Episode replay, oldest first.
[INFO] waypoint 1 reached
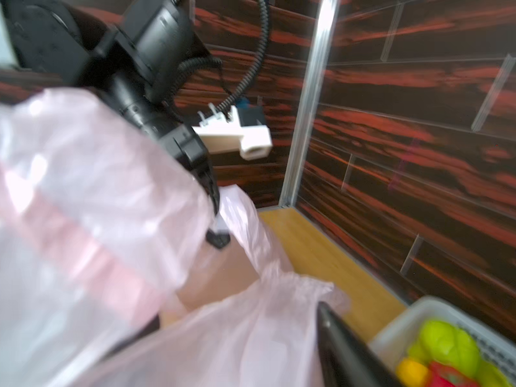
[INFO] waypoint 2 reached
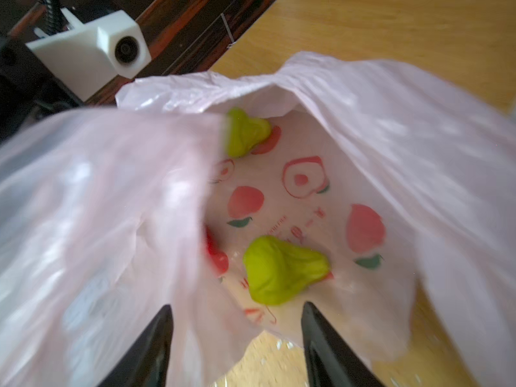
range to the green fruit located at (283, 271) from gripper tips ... 14.1 cm
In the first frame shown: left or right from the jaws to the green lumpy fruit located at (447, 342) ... right
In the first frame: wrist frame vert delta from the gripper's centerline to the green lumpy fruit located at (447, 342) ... 23.1 cm down
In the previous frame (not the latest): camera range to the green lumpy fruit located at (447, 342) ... 30.7 cm
